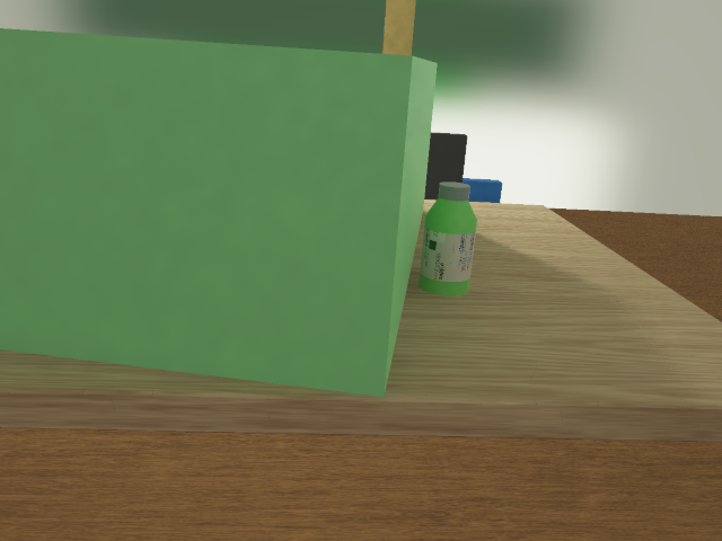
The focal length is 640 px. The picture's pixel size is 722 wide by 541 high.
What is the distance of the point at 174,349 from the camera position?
44.4cm

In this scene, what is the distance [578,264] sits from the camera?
2.519 ft

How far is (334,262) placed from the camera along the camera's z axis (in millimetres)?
409

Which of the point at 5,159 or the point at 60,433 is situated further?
the point at 60,433

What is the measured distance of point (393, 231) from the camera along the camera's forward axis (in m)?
0.40

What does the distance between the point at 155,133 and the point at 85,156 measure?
5.1cm

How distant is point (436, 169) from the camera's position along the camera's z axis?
2600 mm

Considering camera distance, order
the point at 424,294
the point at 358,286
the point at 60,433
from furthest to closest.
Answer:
the point at 60,433, the point at 424,294, the point at 358,286

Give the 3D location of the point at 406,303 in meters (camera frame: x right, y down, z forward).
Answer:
(0.043, 0.032, 0.604)

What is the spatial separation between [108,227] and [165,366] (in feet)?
0.34

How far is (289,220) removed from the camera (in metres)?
0.40

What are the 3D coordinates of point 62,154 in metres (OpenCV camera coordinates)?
(-0.192, -0.074, 0.412)

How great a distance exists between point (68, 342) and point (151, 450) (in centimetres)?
150.0

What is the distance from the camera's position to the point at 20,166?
418 millimetres

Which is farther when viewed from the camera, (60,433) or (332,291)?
(60,433)

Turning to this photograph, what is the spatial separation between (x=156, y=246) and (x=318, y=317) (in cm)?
11.7

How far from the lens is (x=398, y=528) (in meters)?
1.58
